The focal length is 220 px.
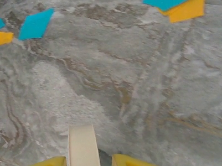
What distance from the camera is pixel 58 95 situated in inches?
11.65

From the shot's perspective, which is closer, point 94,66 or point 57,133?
point 57,133

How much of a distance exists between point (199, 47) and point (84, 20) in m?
0.172

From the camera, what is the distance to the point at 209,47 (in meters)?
0.263

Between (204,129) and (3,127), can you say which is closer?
(204,129)

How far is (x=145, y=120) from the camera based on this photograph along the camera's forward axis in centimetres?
24.9

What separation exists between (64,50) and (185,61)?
17.2cm

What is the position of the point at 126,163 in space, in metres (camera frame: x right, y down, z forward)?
(0.006, 0.031, 0.083)

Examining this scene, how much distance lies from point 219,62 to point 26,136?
0.255m

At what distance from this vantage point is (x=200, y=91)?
24.6cm

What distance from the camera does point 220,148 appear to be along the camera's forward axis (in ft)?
0.716

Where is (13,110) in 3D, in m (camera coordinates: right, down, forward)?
(-0.145, 0.042, 0.308)

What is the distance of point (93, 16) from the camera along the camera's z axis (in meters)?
0.338

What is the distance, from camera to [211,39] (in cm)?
26.8

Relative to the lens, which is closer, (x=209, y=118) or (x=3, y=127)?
(x=209, y=118)

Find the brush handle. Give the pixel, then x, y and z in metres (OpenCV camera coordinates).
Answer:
(84, 156), at (-0.019, 0.054, 0.156)

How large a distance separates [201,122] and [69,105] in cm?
15.6

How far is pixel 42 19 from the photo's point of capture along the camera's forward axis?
372 millimetres
